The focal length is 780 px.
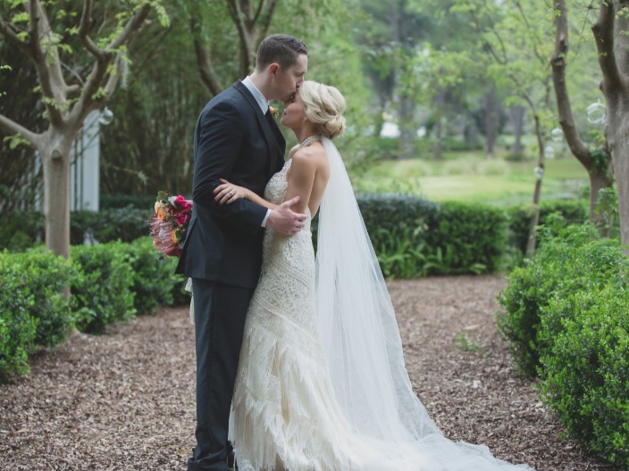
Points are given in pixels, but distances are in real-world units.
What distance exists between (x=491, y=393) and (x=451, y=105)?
31856mm

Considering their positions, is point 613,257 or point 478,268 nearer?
point 613,257

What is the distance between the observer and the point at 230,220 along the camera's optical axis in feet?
11.4

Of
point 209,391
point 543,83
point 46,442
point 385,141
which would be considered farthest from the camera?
point 385,141

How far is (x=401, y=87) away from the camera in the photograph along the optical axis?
13637 mm

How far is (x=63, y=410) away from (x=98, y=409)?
23 centimetres

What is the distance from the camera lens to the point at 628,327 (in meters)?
3.87

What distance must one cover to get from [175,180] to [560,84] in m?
7.98

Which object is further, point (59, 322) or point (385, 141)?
point (385, 141)

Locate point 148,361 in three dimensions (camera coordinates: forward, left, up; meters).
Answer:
(6.56, 1.40, -1.07)

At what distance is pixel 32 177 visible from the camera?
972 cm

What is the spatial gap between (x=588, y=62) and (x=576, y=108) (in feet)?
7.89

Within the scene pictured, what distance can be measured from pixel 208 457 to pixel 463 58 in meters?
10.3

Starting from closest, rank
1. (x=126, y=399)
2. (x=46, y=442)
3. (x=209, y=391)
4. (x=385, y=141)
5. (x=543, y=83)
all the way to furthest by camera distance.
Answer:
(x=209, y=391) < (x=46, y=442) < (x=126, y=399) < (x=543, y=83) < (x=385, y=141)

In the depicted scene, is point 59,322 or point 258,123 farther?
point 59,322

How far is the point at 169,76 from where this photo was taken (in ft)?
42.3

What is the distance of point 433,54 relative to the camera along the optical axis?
12.6 m

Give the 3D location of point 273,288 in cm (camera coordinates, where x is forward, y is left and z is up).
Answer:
(372, 19, -25)

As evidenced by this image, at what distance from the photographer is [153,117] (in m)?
13.2

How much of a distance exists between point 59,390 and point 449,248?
7779 millimetres

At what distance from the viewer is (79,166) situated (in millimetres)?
11363

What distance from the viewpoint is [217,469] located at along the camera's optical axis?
355 cm

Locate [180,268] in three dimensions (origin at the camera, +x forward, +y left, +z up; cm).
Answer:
(372, 64, -16)
